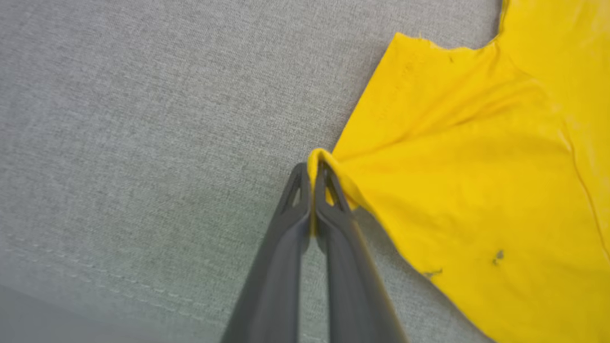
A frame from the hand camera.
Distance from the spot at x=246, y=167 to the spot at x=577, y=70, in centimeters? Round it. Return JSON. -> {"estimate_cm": 21}
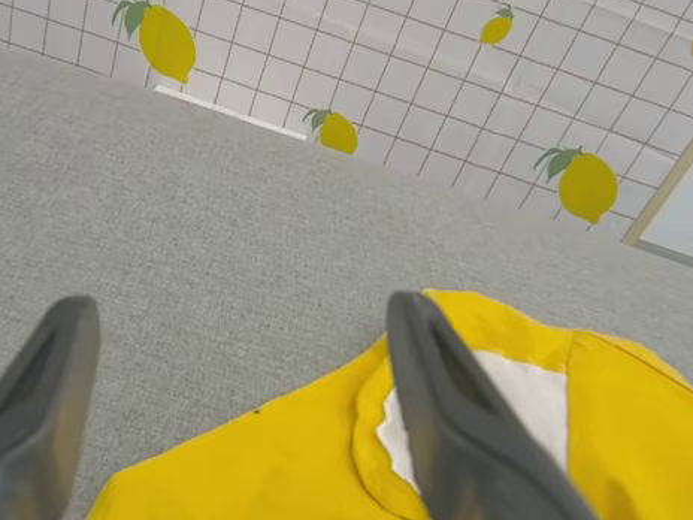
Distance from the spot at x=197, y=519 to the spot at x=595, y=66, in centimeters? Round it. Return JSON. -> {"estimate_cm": 86}
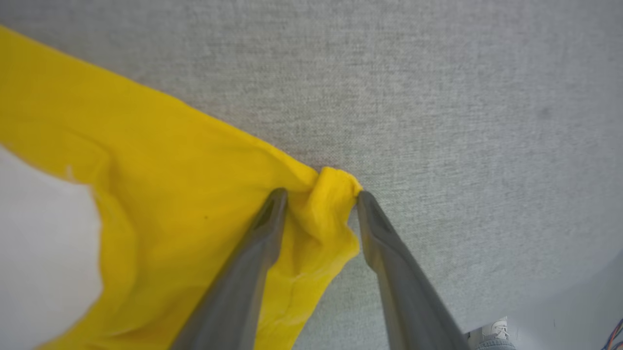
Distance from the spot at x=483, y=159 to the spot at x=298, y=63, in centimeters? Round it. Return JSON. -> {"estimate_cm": 9}
